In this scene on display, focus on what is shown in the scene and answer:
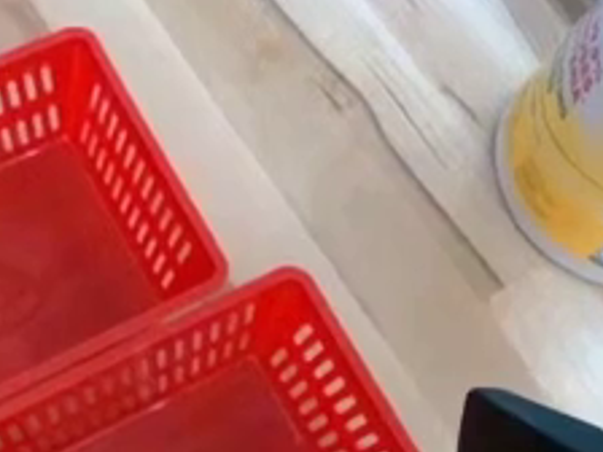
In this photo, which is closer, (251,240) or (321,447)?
(321,447)

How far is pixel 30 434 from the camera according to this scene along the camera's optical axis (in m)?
0.285

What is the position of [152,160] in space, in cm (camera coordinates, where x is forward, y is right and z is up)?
(31.0, -5.3, 2.3)

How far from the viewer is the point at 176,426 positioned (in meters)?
0.326

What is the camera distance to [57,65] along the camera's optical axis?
323 millimetres

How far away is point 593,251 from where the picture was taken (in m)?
0.370

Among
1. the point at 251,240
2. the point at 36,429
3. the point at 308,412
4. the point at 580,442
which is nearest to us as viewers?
the point at 580,442

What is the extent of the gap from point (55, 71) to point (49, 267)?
0.077 m

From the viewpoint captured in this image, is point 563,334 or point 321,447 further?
point 563,334

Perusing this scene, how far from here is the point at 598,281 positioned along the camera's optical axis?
38.6 centimetres

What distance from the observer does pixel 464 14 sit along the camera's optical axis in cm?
43.1

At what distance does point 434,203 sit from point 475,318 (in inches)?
2.04

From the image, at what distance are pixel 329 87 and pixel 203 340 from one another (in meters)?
0.146

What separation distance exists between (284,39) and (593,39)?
0.134 m

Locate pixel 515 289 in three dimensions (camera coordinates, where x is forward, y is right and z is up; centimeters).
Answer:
(38.4, 8.5, -2.7)

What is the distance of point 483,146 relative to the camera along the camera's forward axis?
406 mm

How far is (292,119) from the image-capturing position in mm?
392

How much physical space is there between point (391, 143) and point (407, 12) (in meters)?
0.068

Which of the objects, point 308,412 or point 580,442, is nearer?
point 580,442

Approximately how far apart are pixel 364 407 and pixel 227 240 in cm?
9.9

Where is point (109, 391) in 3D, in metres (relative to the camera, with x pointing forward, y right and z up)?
(0.294, -0.066, -0.057)

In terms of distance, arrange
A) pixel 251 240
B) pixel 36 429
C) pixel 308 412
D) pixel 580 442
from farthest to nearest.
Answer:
pixel 251 240, pixel 308 412, pixel 36 429, pixel 580 442

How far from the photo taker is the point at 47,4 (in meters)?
0.387
